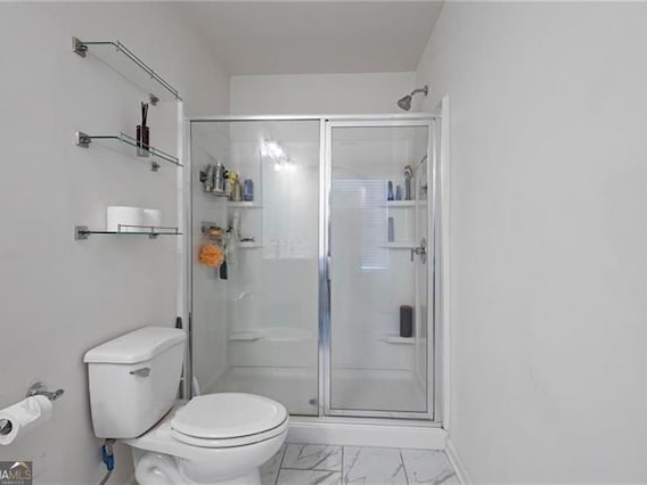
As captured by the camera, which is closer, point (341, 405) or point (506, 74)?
point (506, 74)

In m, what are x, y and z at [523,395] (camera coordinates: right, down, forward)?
(0.63, 0.48, 1.17)

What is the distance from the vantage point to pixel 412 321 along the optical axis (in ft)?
7.81

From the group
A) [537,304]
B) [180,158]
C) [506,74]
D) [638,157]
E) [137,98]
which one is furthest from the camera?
[180,158]

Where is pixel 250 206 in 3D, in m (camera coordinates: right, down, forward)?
(-0.47, -0.23, 2.38)

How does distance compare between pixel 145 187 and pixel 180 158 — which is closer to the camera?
pixel 145 187

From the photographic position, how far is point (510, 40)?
1.25 meters

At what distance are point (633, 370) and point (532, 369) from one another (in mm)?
407

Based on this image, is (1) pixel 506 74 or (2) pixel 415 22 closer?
(1) pixel 506 74

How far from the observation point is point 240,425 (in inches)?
56.8

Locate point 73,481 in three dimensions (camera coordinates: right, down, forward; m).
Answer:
(-0.91, 0.86, 1.36)

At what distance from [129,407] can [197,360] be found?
3.04 ft

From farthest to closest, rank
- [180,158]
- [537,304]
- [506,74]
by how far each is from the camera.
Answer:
1. [180,158]
2. [506,74]
3. [537,304]

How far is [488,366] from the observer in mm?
1490

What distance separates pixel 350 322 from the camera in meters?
2.40

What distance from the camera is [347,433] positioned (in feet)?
6.92

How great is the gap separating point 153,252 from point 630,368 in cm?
186

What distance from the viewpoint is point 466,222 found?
1764mm

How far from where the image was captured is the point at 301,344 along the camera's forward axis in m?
2.42

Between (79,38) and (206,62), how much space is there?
1381 mm

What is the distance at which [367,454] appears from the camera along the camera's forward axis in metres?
2.00

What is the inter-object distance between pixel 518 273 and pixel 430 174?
43.9 inches

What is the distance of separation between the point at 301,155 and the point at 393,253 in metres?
0.84
